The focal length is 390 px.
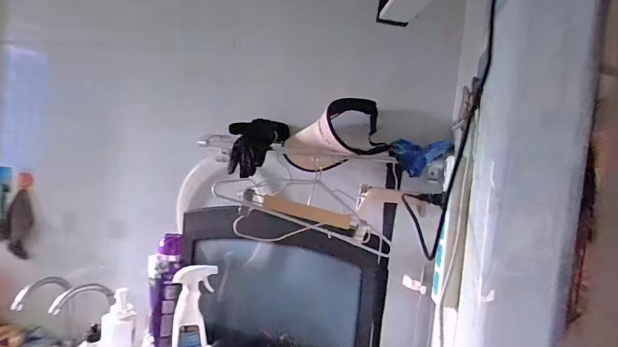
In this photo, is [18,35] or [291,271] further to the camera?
[18,35]

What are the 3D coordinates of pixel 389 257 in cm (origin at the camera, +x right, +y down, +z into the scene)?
(19.4, 20.2, 92.5)

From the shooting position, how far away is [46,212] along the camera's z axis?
1.367 m

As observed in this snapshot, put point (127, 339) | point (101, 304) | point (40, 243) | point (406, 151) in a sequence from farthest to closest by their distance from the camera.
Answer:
point (40, 243)
point (101, 304)
point (127, 339)
point (406, 151)

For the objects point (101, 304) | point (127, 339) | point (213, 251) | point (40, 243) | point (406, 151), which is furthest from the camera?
point (40, 243)

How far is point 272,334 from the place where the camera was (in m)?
1.028

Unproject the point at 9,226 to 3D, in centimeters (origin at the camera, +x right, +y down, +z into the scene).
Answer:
(-103.3, 18.2, 132.8)

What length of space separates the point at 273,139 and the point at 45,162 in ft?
3.044

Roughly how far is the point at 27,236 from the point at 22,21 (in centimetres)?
75.2

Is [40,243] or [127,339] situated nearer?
[127,339]

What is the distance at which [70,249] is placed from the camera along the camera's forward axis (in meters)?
1.380

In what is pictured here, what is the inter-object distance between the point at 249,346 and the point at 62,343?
660mm

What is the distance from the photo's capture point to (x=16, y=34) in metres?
1.348

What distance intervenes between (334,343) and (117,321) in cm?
51.9

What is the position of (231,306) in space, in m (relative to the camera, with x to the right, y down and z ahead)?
(-0.224, 0.386, 1.118)

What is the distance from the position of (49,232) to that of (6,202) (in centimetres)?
16.9

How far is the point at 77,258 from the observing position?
138.7 cm

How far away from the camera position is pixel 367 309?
91.3 cm

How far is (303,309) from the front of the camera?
102.1cm

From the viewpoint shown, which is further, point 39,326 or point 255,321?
point 39,326

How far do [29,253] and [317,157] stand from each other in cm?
113.1

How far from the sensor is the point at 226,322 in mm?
1124

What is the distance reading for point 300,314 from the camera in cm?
102.0
